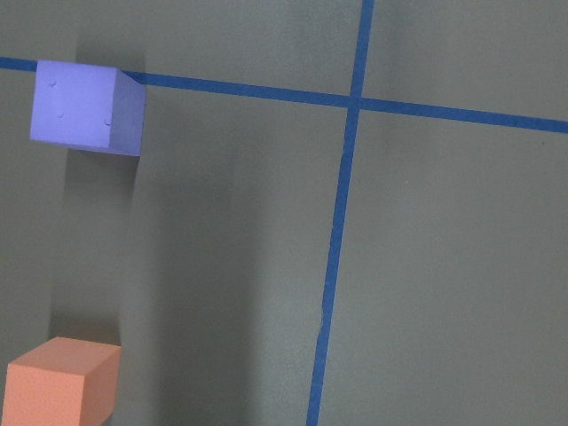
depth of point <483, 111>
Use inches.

Approximately 13.8 inches.

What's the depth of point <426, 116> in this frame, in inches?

13.9 inches, roughly.

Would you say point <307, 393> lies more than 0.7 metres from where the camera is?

No

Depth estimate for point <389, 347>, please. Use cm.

The camera is 36.1 centimetres from point <389, 347>.

